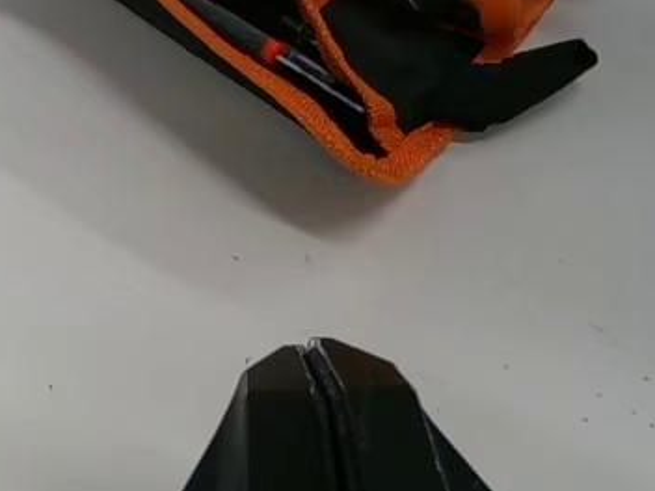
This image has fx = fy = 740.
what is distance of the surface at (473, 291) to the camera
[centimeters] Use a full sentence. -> In this image, the depth of the surface at (473, 291) is roughly 18.8 cm.
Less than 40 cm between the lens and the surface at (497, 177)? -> yes
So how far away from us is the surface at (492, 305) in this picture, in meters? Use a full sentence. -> The depth of the surface at (492, 305) is 0.186 m.
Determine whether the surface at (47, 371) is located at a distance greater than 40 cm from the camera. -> no
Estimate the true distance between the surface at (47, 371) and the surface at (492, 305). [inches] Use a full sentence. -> The direct distance between the surface at (47, 371) and the surface at (492, 305) works out to 4.3 in.
